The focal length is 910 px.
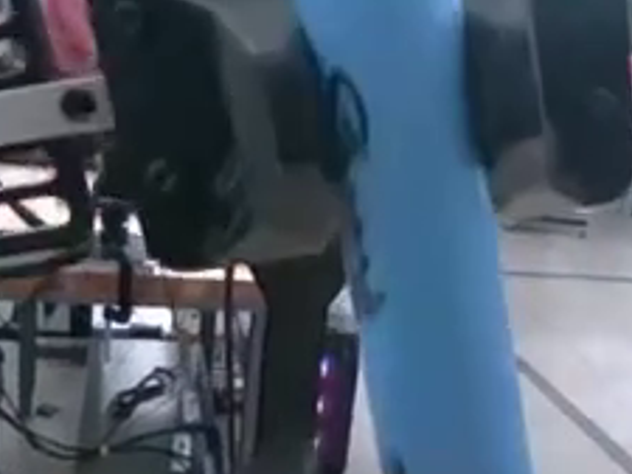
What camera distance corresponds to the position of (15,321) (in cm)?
301.5

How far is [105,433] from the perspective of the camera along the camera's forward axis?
8.235 ft

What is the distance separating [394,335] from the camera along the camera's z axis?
0.119 meters

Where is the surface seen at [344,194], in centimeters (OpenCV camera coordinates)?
(0.4, -0.5, 12.0)

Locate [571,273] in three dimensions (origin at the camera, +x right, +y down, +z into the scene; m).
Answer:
(1.608, 0.228, 5.610)

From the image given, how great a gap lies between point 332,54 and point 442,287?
0.105 feet

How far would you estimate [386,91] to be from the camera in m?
0.113

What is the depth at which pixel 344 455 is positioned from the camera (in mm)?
2843

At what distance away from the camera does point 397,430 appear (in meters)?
0.122

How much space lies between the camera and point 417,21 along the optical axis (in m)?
0.112

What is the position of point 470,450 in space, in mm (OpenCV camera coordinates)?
(21, 29, 121)

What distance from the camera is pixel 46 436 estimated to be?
2.490m

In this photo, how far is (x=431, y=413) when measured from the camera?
4.73 inches
